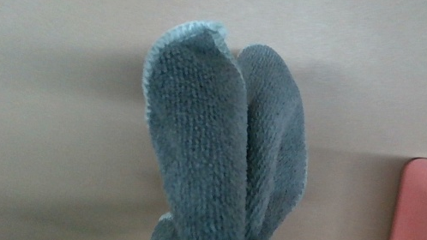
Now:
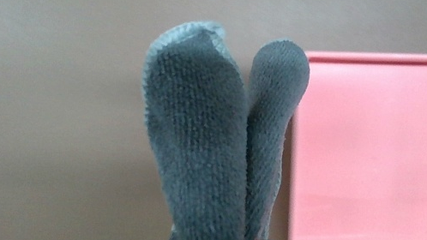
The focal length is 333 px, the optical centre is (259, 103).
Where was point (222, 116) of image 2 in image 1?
moved
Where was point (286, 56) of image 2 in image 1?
moved
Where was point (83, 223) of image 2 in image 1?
out of view
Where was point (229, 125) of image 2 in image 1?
moved
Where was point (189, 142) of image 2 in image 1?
moved
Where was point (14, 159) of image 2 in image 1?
out of view
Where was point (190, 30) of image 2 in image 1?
moved
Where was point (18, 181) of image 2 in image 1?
out of view
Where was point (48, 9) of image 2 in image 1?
out of view
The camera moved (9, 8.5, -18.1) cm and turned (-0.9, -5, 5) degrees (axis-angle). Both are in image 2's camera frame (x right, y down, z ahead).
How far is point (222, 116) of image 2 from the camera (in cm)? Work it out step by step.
Match in image 1: it moved, so can't triangulate
Estimated depth ~ 11.0 cm
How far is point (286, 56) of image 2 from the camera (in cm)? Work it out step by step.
Match in image 1: it moved, so can't triangulate
Estimated depth ~ 16.8 cm
